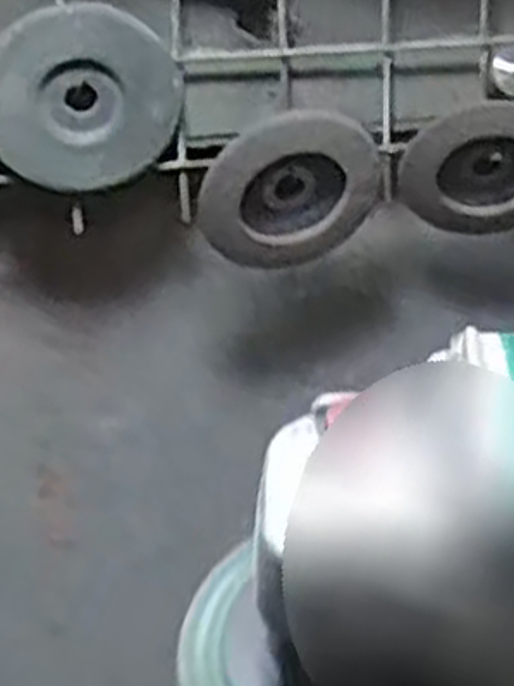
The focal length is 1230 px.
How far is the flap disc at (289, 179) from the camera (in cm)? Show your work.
Edge pixels: (199, 191), (382, 191)
Physical size: about 9.4 cm
Apparent size = 382 - 199 = 183 px
Distance = focal length * physical size / apparent size = 1230 * 9.4 / 183 = 63.2 cm
